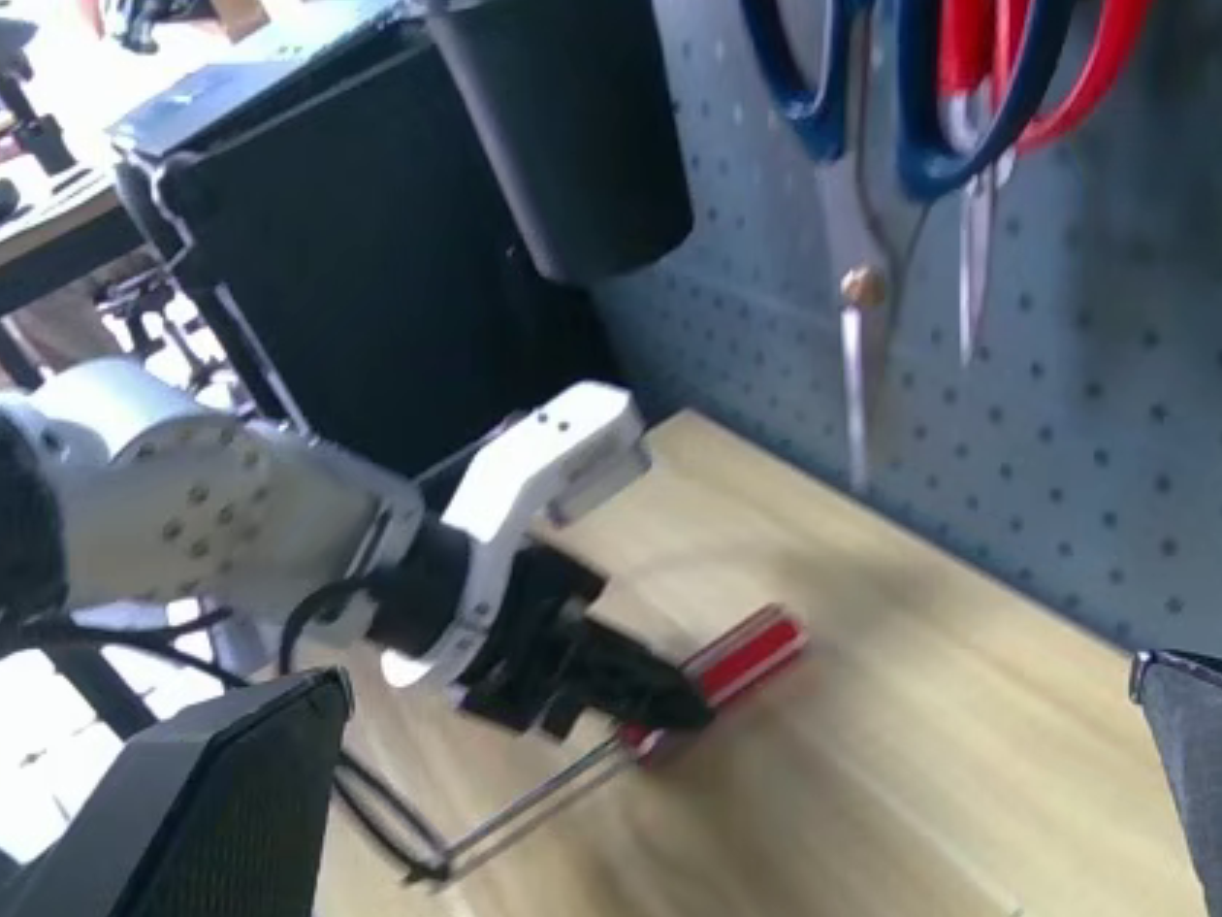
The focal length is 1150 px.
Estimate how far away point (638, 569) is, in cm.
55.1
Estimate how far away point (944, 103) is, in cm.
26.9
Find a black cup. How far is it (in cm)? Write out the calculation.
Location: (539, 4)
Opposite edges: (466, 103), (664, 71)
Apparent size = sqrt((664 - 466)**2 + (103 - 71)**2) = 201 px
Real size ~ 6.4 cm
Depth = focal length * real size / apparent size = 1150 * 6.4 / 201 = 36.6 cm
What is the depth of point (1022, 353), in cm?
36.0
